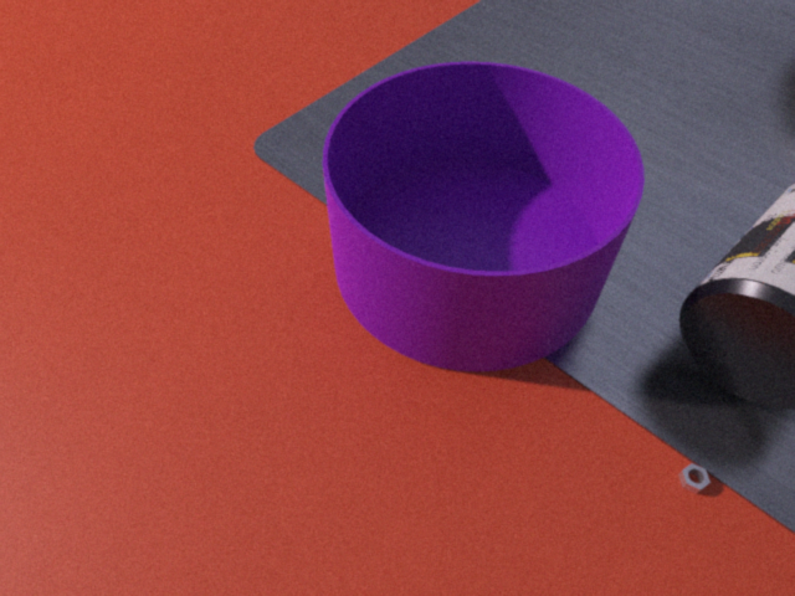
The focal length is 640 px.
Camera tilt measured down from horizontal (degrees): 53
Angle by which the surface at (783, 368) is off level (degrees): 90
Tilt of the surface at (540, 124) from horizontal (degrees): 90
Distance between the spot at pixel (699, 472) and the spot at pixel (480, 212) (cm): 16.3
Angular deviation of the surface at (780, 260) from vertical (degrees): 67
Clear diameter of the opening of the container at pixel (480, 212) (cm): 13.5
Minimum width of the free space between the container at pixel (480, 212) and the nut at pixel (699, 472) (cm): 7.3
